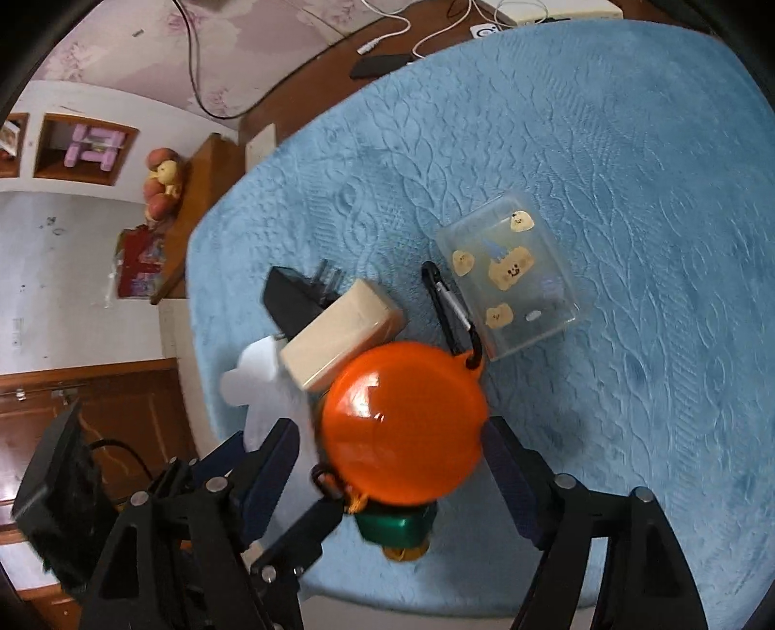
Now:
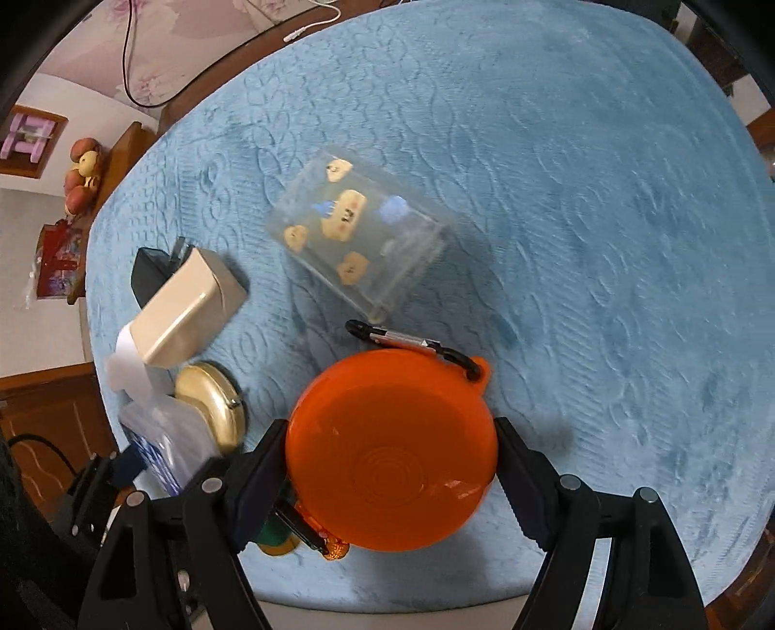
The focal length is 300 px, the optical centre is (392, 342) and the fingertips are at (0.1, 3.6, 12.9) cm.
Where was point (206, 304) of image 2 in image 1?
[373, 335]
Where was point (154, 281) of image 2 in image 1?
[299, 303]
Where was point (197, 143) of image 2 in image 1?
[322, 162]
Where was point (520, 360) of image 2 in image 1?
[645, 393]
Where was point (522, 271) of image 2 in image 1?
[652, 317]
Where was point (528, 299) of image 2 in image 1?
[655, 342]
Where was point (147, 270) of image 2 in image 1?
[287, 291]
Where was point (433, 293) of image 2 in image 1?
[583, 335]
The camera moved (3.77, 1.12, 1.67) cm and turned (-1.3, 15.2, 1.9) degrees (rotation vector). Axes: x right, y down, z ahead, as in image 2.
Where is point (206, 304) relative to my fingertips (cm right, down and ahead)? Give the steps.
In image 1: (373, 335)
Lens distortion: too large to triangulate
Depth by eye ~ 11.0 cm
Right of the camera ~ -8.0 cm
Down from the camera ~ -1.6 cm
Offset = (right, down, depth) - fingertips = (-8.0, -1.6, 11.0) - (0.1, 3.6, 12.9) = (-8.1, -5.2, -1.9) cm
Is that point where the fingertips would close? no
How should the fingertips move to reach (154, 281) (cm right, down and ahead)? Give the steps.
In image 1: (299, 303)
Lens distortion: too large to triangulate
Depth by eye ~ 12.5 cm
Right of the camera ~ -13.2 cm
Down from the camera ~ -3.4 cm
Offset = (right, down, depth) - fingertips = (-13.2, -3.4, 12.5) - (0.1, 3.6, 12.9) = (-13.3, -7.0, -0.4) cm
Is that point where the fingertips would close? no
